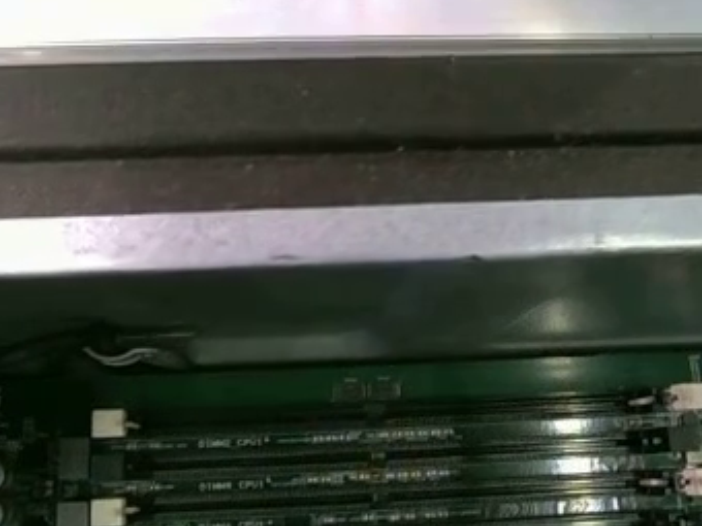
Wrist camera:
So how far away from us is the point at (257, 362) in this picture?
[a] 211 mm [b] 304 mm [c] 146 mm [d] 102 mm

a

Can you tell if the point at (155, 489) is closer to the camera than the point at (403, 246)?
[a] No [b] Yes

a

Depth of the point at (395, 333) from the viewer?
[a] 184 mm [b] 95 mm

a

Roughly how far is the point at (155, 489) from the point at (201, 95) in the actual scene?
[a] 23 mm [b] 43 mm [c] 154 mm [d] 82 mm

c

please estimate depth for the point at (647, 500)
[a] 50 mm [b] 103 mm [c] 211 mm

c

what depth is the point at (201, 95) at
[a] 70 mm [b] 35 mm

a

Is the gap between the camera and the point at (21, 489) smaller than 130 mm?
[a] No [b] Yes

a

